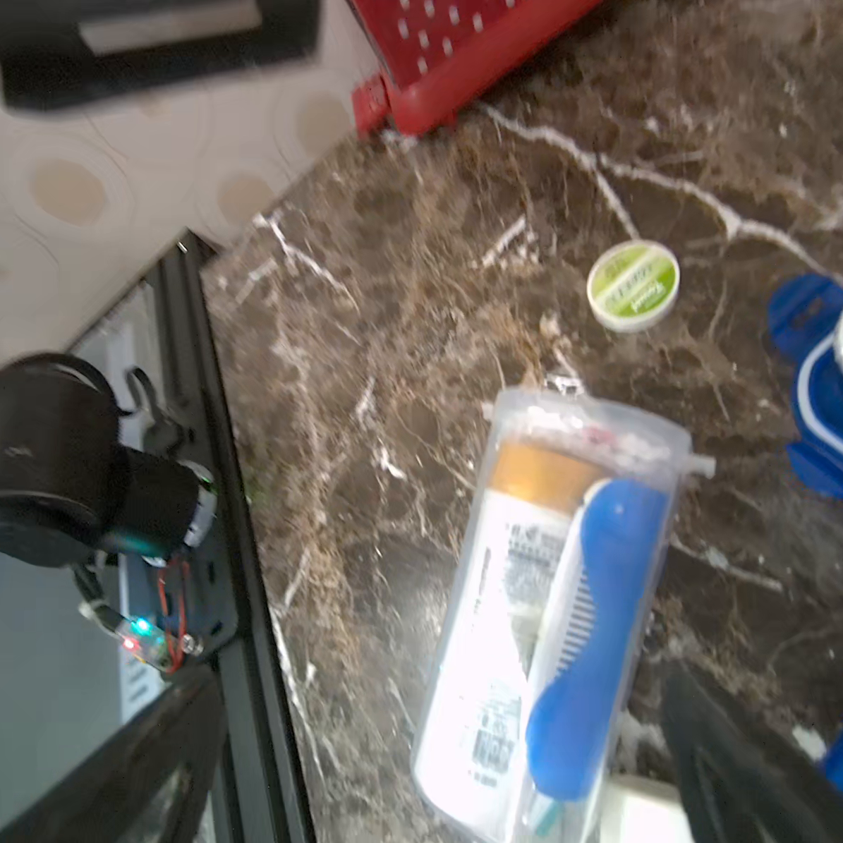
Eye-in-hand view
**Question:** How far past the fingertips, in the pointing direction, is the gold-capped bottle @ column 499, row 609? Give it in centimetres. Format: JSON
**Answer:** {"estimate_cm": 5.7}

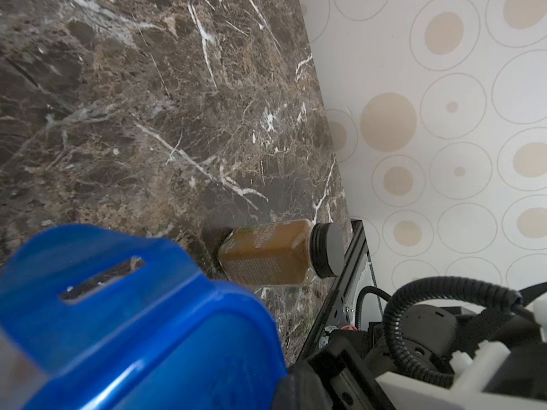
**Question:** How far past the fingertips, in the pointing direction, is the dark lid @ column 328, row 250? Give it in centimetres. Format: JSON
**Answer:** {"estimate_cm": 14.5}

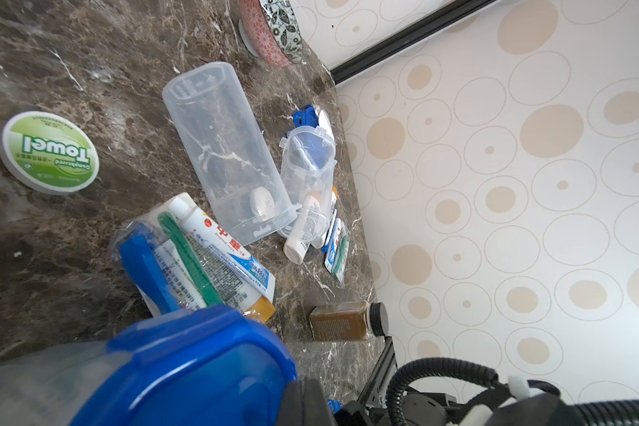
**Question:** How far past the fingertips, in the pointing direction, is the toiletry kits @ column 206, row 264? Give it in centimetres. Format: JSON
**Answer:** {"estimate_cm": 11.2}

